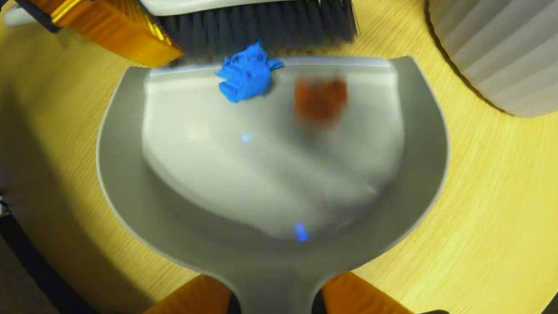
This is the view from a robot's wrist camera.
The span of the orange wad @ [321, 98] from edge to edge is 4 centimeters.
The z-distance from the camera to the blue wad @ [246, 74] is 17 centimeters.
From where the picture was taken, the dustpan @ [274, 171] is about 17 centimeters away.
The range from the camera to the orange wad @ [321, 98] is 18 centimeters.
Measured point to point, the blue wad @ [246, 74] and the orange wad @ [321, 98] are 6 centimeters apart.
